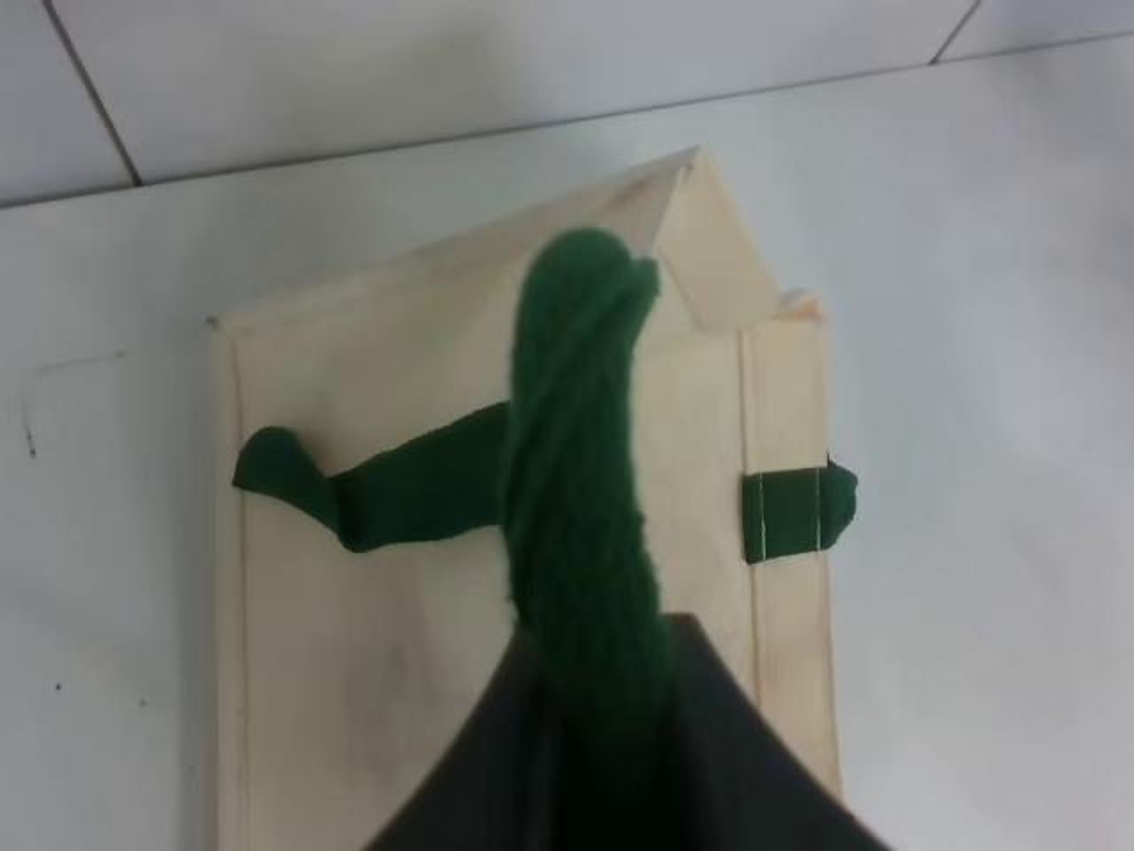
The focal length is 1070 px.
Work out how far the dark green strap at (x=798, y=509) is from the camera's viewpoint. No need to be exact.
50 cm, roughly.
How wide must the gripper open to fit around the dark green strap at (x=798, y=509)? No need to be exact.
4 cm wide.
